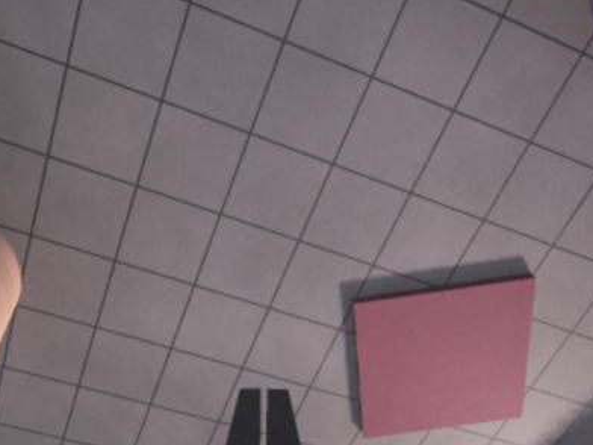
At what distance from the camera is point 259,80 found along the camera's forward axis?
7.38 inches

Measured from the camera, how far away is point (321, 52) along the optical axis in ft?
0.61

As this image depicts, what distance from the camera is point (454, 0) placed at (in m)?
0.18

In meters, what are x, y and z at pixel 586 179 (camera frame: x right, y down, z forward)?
(0.105, -0.015, 0.213)

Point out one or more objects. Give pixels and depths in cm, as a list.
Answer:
- tile (443,354): 23.2 cm

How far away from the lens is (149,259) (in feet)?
0.68

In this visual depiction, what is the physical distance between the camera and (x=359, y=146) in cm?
19.9

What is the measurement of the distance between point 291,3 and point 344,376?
14.6 cm

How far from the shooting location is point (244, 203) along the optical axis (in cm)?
20.2

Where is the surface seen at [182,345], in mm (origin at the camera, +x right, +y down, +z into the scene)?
(-47, 50, 222)

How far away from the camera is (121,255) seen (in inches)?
8.06

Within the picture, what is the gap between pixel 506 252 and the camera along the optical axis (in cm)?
22.1

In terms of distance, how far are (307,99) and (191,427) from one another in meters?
0.15
